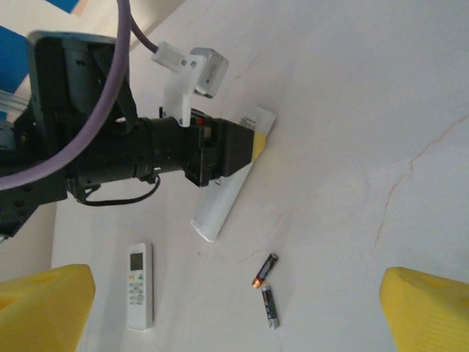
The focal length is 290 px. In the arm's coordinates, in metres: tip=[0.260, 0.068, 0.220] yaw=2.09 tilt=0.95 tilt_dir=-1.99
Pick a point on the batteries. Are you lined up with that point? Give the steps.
Batteries: at (265, 271)
Where the gripper would land, going straight down: (388, 260)
Gap right in the picture: about -0.124 m
Gap up in the picture: about -0.015 m
Picture right, in the arm's axes = (cos(yaw), sin(yaw)) = (cos(2.09), sin(2.09)) = (-0.496, 0.868)
Picture up, in the arm's axes = (-sin(yaw), cos(yaw)) = (-0.868, -0.496)
Move = gap right * picture right + gap up * picture up = -0.124 * (-0.496, 0.868) + (-0.015) * (-0.868, -0.496) = (0.075, -0.100) m
Target = tip + move = (0.260, 0.068) + (0.075, -0.100) = (0.335, -0.032) m
Distance to move = sqrt(0.075^2 + (-0.100)^2) = 0.125 m
Lined up (within 0.02 m)? 0.125 >= 0.02, so no
